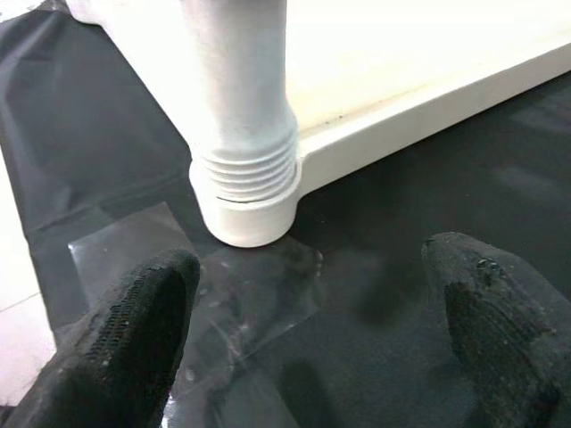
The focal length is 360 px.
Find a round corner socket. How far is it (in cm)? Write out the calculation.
Pixel: (248, 225)
Opposite edges: (199, 206), (296, 204)
Span in pixels = √((296 − 199)² + (206 − 204)²) = 97 px
Physical span ≈ 4.6 cm
Distance = focal length × physical span / span in pixels = 360 × 4.6 / 97 = 17.1 cm
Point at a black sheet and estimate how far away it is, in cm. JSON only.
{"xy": [95, 155], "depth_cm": 21.5}
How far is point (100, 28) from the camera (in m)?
0.306
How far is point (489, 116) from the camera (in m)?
0.254
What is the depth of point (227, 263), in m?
0.174
